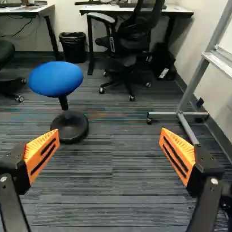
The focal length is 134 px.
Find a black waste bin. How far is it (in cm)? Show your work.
Location: (73, 47)
Endpoints: (62, 48), (85, 47)
Apparent size = √((85 - 62)² + (48 - 47)²) = 23 px
Actual size ≈ 34.5 cm
Distance = focal length × actual size / apparent size = 134 × 34.5 / 23 = 201.0 cm
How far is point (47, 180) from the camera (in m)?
0.903
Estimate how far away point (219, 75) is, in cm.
111.8
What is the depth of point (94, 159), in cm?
101.5
